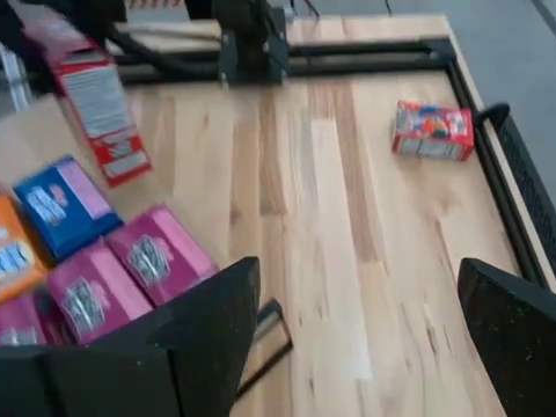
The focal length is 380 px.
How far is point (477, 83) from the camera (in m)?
2.026
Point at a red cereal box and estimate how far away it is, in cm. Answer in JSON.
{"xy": [433, 129], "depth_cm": 59.7}
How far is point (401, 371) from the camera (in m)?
0.455
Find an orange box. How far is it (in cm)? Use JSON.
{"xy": [1, 265], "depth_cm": 22.1}
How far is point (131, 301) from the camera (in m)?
0.212
